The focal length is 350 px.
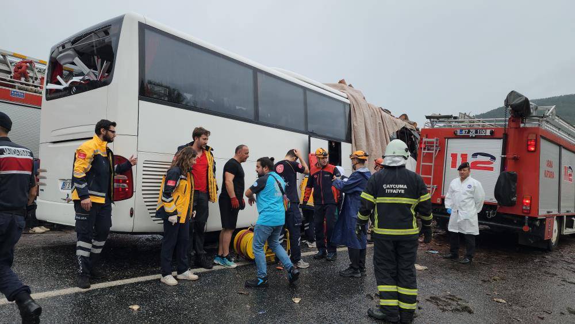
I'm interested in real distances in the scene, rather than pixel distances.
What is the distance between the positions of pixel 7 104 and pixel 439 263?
924 centimetres

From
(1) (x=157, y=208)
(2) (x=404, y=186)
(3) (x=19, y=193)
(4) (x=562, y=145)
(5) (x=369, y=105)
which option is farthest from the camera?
(5) (x=369, y=105)

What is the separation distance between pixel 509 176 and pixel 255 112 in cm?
536

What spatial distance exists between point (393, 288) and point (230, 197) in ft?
8.57

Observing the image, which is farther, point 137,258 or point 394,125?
point 394,125

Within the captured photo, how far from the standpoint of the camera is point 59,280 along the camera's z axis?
4184mm

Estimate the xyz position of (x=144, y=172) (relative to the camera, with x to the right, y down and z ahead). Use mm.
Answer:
(-1989, 144, 4922)

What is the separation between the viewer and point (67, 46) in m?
5.75

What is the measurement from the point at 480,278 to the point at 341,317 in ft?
10.6

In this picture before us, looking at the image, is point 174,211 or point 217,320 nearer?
point 217,320

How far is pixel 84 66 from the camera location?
536 cm

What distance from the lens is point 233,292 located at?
424cm

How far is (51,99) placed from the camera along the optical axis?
5.69 meters

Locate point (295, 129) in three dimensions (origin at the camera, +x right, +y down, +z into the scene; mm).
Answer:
(169, -702, 7703)

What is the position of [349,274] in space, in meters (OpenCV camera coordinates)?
(0.92, 1.67, 5.24)

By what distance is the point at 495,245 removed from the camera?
28.5 feet

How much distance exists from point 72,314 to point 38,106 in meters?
6.32

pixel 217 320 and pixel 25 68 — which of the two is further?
pixel 25 68

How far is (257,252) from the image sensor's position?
15.1 feet

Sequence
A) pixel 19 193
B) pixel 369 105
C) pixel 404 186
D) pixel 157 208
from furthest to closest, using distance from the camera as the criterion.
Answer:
pixel 369 105 > pixel 157 208 > pixel 404 186 > pixel 19 193

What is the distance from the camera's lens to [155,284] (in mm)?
4293

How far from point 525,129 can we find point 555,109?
4.45 feet

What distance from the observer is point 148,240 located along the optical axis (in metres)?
7.12
